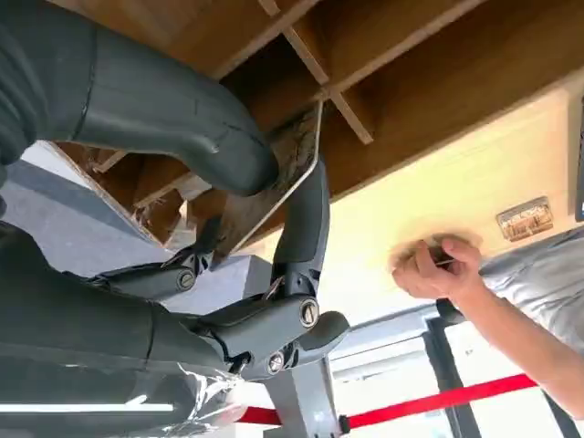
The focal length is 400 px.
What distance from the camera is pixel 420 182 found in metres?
0.404

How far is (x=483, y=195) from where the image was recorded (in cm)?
45.0

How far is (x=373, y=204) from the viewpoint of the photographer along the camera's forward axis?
424mm

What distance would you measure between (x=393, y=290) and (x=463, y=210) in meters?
0.237

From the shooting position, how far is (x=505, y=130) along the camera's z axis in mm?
358

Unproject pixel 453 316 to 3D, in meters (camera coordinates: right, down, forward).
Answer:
(0.443, 0.268, 1.098)

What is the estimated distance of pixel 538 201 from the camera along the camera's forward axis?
1.560 feet

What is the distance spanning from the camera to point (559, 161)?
0.416 m

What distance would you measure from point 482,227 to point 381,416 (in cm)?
119.4

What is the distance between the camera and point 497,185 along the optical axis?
1.427 ft

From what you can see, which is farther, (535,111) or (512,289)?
(512,289)

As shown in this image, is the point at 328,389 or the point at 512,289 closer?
the point at 512,289

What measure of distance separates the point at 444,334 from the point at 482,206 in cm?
326.3

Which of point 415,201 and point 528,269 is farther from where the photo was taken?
point 528,269

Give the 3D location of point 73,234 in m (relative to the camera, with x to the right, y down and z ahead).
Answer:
(-0.976, 0.071, 1.719)

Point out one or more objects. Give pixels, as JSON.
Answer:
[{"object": "thin card", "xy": [278, 173]}]

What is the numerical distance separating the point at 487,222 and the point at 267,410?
3.164 feet

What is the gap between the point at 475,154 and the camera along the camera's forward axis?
38.0cm
